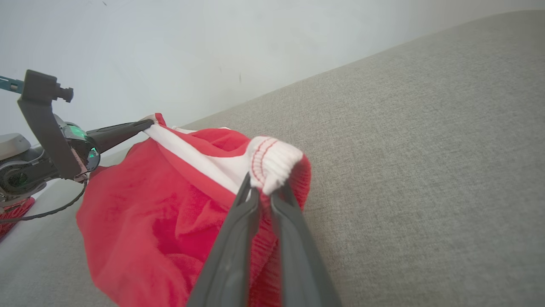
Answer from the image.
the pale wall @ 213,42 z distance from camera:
45 centimeters.
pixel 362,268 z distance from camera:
11 centimeters.
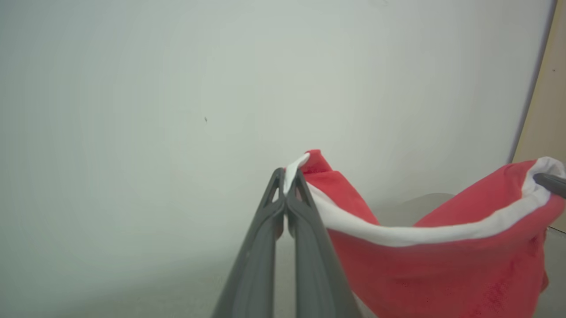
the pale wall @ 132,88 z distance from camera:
38 centimeters.
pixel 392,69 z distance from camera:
61 centimeters.
